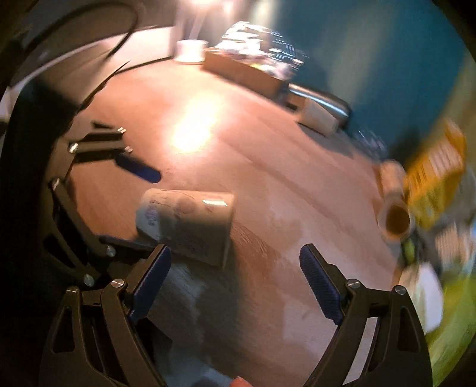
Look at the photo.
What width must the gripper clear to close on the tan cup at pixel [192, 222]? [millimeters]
About 53 mm

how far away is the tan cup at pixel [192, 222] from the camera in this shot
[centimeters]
About 13.9 cm

